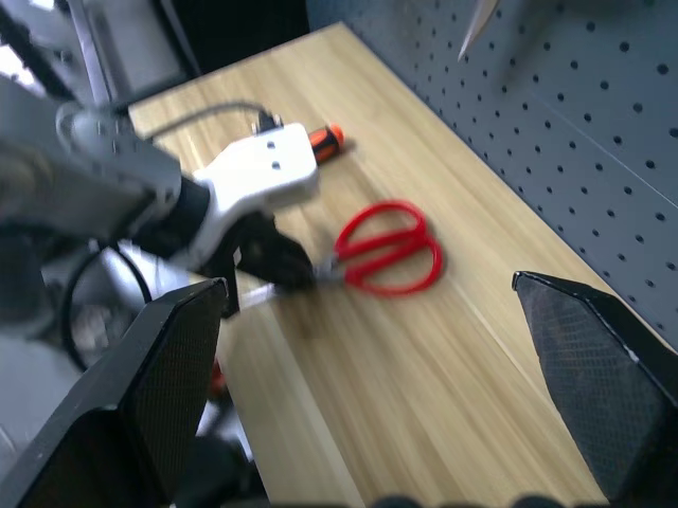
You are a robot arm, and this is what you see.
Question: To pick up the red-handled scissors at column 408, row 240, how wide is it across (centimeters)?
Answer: ~8.9 centimeters

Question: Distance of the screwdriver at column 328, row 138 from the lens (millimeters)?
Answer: ~409 millimeters

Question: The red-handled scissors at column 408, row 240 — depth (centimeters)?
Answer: ~35.7 centimeters

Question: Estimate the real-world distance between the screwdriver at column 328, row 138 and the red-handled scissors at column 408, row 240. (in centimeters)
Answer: ~13.4 centimeters

